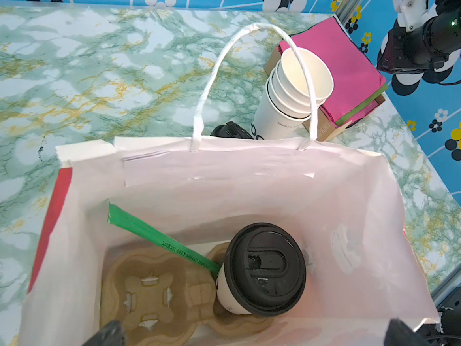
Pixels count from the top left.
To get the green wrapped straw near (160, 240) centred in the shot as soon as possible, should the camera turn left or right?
left

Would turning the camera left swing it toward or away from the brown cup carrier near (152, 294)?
toward

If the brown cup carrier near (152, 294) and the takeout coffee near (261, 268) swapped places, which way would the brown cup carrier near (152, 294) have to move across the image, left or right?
right

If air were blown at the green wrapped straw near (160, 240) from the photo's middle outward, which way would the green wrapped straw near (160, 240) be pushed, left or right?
left

